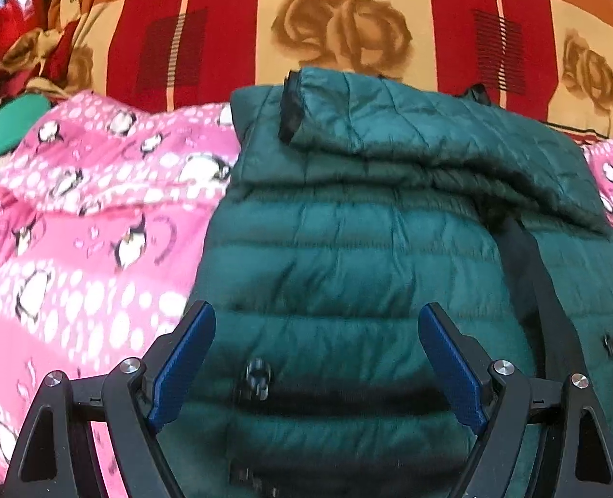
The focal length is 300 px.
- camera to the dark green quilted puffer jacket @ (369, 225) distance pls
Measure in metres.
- About 0.193 metres
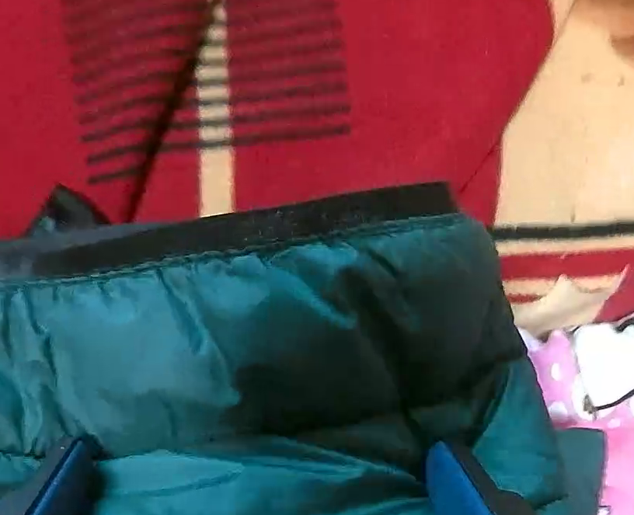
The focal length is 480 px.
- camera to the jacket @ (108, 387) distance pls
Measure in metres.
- About 0.099 metres
